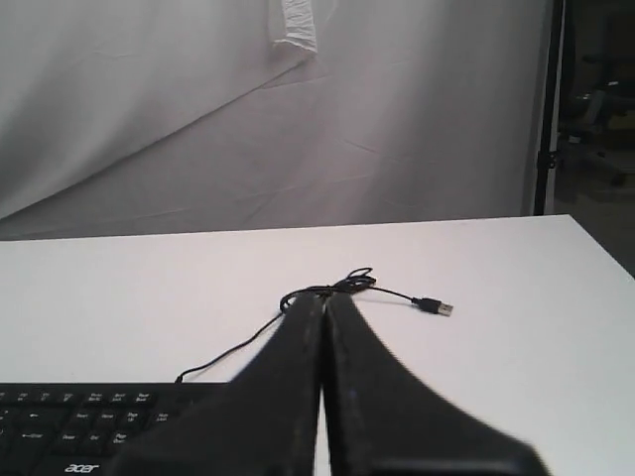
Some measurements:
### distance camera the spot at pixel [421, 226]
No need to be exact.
685 mm

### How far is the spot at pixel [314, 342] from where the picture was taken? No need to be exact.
91 mm

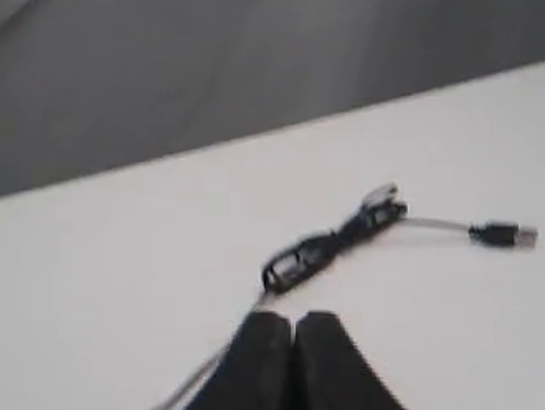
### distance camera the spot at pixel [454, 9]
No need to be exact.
1149 mm

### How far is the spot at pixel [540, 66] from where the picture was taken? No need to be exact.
678 mm

